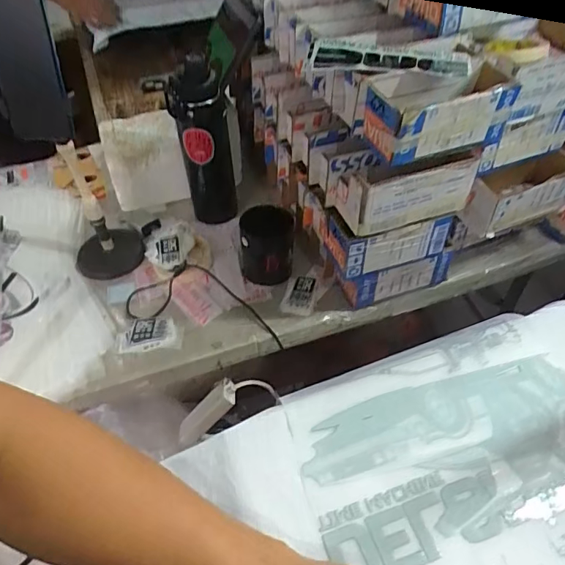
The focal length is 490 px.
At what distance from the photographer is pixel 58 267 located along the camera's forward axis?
31.33 inches

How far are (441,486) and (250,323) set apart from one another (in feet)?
1.199

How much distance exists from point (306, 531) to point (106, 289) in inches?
20.64

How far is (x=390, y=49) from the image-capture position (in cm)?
54.6

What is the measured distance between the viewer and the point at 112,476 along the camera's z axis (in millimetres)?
306

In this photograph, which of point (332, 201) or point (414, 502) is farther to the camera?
point (332, 201)

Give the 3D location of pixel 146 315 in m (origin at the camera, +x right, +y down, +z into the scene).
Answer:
(-0.208, 0.050, 0.745)

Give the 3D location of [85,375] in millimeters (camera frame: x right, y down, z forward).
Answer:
(-267, 126, 657)

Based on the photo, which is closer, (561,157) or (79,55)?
(561,157)

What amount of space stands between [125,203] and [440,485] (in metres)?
0.725

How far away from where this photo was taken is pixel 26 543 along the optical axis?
300mm

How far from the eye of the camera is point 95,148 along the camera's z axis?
40.32 inches

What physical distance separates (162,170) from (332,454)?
0.612 metres

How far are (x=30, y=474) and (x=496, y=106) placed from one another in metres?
0.539

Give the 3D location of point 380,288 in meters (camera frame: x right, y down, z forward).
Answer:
(0.141, 0.009, 0.701)

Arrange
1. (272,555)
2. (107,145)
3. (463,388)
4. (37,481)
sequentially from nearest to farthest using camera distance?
(37,481) → (272,555) → (463,388) → (107,145)

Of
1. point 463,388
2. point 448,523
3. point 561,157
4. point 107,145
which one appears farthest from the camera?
point 107,145

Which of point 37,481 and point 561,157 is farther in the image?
point 561,157

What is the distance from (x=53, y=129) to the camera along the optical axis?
65.3 centimetres

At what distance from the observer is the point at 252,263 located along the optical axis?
0.781 m

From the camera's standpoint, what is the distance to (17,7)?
20.95 inches

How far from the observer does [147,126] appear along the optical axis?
87.3cm

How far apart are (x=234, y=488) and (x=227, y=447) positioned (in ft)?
0.130
